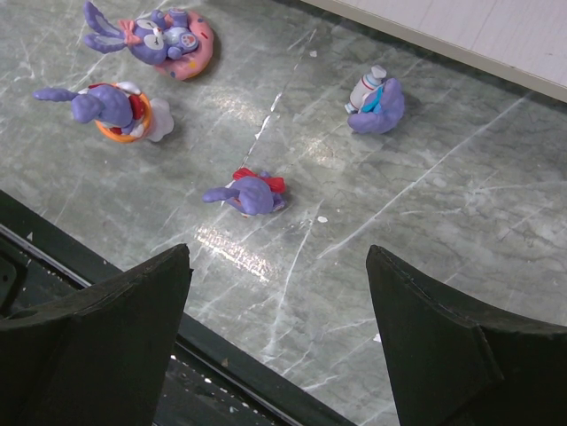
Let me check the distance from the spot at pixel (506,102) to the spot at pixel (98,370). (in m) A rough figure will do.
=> 0.31
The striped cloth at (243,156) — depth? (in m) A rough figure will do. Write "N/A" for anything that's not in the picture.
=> N/A
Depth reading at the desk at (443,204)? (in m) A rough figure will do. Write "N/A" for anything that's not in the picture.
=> 0.28
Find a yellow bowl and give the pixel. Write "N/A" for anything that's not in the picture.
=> N/A
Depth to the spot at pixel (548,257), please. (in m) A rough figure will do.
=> 0.26
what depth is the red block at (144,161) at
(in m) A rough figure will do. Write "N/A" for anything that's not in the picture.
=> N/A
